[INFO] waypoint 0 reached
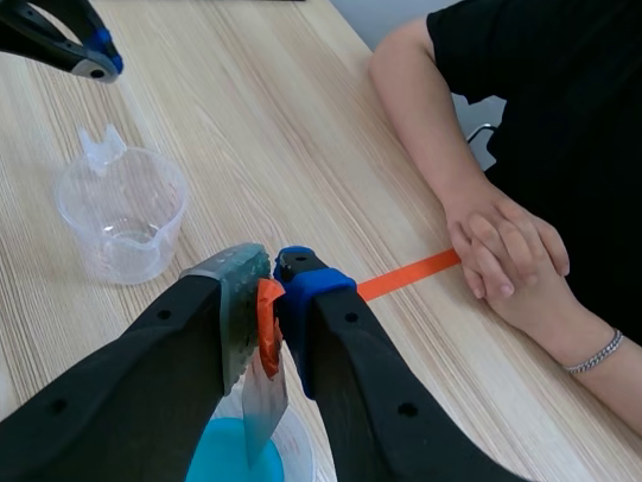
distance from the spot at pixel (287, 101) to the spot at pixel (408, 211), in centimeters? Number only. 21.2
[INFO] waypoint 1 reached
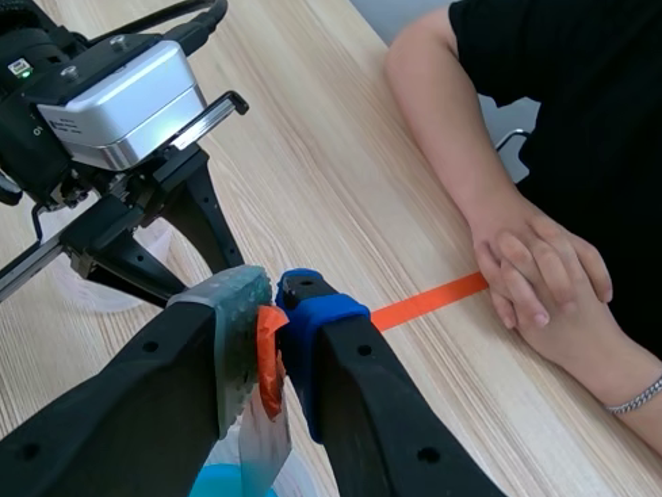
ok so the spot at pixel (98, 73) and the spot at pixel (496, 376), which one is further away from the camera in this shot spot at pixel (496, 376)
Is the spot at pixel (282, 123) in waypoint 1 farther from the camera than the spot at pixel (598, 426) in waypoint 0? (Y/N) Y.
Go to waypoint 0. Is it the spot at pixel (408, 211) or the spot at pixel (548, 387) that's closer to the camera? spot at pixel (548, 387)
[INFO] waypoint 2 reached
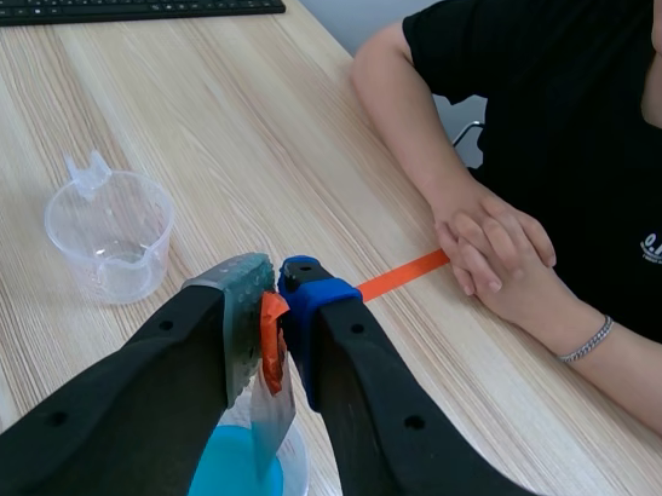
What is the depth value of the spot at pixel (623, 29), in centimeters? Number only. 49.3
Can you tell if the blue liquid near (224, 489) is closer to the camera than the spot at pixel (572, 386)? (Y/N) Y.
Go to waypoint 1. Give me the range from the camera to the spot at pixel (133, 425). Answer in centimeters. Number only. 7.4
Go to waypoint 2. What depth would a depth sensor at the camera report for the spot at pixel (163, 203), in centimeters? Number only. 39.2
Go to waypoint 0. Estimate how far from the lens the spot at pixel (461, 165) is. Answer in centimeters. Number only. 55.6
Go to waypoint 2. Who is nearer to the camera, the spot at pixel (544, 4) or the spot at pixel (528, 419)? spot at pixel (528, 419)
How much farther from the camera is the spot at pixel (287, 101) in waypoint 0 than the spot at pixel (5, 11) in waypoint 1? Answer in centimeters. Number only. 37.7
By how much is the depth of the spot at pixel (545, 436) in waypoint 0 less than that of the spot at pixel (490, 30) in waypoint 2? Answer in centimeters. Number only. 13.5
